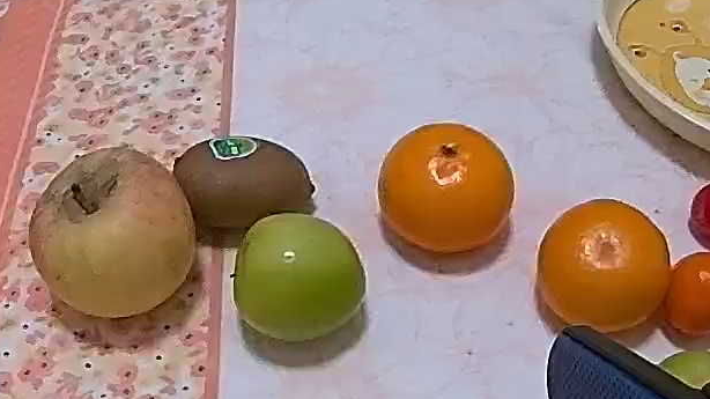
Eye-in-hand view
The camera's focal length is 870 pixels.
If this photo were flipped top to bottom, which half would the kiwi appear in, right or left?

Left

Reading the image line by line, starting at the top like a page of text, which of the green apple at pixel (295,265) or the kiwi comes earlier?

The kiwi

